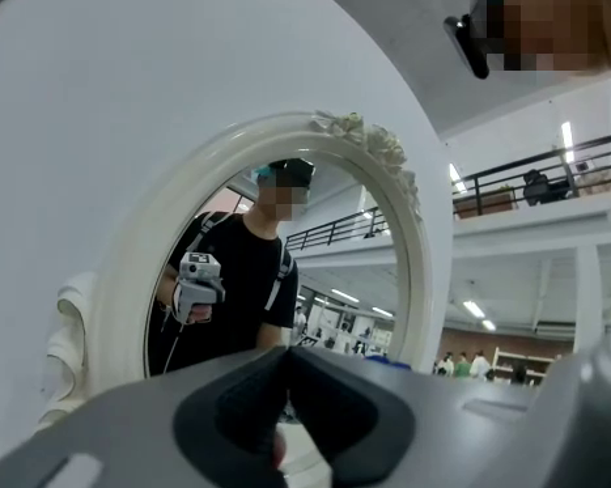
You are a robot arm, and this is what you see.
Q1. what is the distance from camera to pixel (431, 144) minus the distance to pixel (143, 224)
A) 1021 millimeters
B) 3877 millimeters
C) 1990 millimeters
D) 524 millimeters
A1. D) 524 millimeters

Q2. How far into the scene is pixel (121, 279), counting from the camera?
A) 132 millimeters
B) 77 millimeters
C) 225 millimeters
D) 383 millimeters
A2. A) 132 millimeters

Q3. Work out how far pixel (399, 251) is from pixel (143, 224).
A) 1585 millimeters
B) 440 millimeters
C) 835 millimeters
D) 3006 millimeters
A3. B) 440 millimeters

